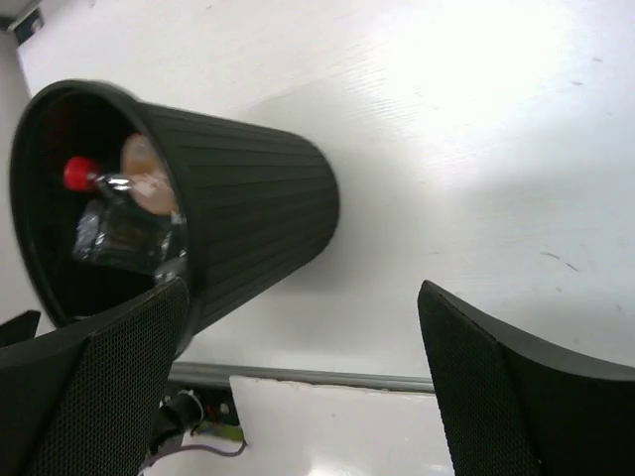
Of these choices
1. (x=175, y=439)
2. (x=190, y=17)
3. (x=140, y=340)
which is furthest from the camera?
(x=175, y=439)

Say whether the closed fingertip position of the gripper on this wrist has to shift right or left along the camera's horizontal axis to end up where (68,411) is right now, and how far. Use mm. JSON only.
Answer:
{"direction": "left", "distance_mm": 46}

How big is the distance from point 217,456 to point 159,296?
2.346 ft

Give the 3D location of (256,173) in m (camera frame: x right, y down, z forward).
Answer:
(-0.049, -0.056, 0.309)

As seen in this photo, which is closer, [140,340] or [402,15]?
[140,340]

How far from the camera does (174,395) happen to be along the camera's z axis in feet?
2.332

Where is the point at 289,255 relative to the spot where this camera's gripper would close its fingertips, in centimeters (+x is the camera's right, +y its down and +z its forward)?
(-2.1, -0.6, 22.2)

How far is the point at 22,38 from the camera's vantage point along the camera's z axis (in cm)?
74.7

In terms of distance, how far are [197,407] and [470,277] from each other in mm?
521

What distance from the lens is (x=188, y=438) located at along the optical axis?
74.9 cm

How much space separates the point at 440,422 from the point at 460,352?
1.436 ft

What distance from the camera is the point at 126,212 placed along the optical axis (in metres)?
0.379

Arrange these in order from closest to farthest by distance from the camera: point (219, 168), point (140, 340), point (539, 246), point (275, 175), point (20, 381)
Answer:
1. point (20, 381)
2. point (140, 340)
3. point (219, 168)
4. point (275, 175)
5. point (539, 246)

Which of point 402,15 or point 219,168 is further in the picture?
point 402,15

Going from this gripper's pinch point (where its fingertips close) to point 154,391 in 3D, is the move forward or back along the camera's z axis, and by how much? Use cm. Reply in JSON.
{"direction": "back", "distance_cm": 2.7}

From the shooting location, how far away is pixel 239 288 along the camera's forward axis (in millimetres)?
290

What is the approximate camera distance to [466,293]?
0.433 metres

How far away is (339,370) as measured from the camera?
54.3cm

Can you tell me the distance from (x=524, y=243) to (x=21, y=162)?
1.555 feet

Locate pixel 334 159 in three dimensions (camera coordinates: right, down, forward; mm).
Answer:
(21, -104, 476)

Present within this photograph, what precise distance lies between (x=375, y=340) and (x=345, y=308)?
0.056 m

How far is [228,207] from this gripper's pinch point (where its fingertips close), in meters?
0.134

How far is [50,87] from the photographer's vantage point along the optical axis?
29.0 centimetres

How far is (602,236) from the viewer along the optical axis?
35.9 centimetres

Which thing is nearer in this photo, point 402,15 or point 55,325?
point 55,325

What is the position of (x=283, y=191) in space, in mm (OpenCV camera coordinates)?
(-30, -46, 342)

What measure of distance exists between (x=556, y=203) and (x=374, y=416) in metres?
0.348
